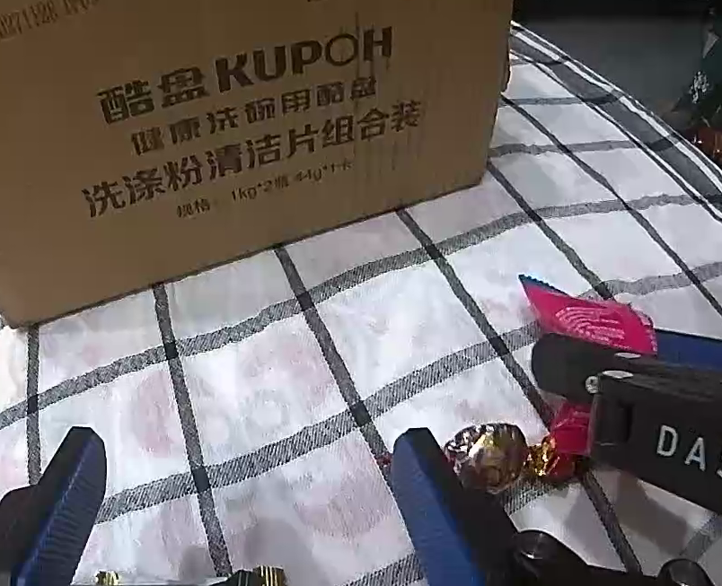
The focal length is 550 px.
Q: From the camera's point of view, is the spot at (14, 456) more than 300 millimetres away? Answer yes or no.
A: no
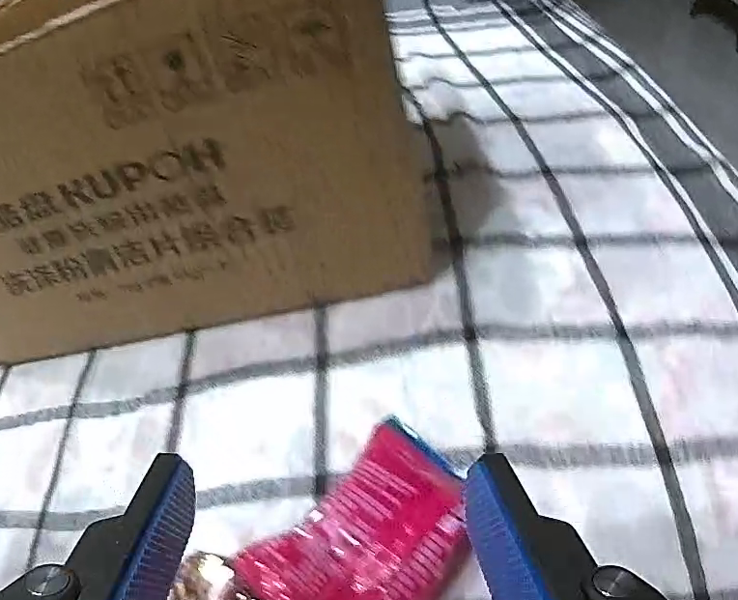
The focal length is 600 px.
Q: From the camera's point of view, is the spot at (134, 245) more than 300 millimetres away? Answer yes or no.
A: no
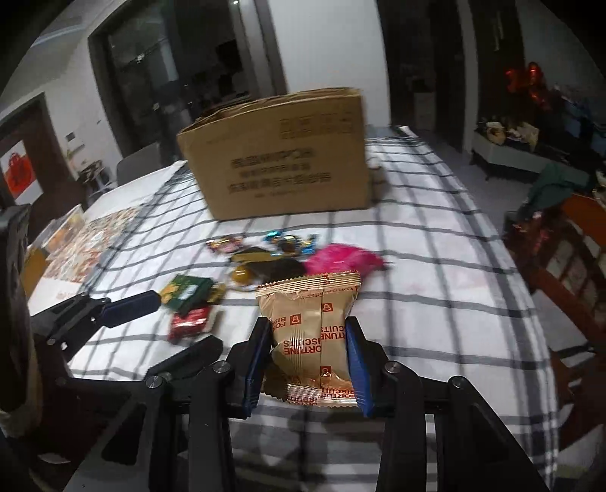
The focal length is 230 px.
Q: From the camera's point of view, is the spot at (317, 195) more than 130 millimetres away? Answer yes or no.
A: yes
